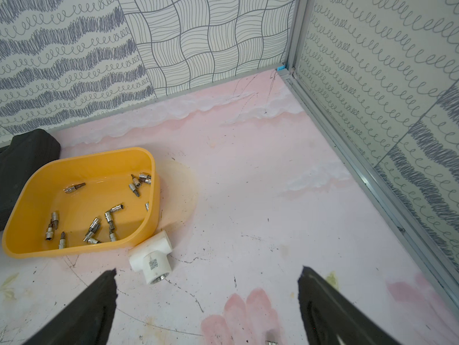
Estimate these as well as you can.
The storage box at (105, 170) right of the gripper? No
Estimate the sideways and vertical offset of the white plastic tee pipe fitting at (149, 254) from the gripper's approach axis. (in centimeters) Left: 8.4 centimeters and down: 14.4 centimeters
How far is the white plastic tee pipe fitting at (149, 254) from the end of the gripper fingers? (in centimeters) Approximately 21.6 centimeters
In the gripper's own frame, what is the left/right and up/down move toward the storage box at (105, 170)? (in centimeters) Left: 20.6 centimeters and down: 9.1 centimeters
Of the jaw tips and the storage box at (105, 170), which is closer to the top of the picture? The storage box at (105, 170)
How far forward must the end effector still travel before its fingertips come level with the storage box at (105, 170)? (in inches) Approximately 11.2 inches
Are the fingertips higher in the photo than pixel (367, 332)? Yes
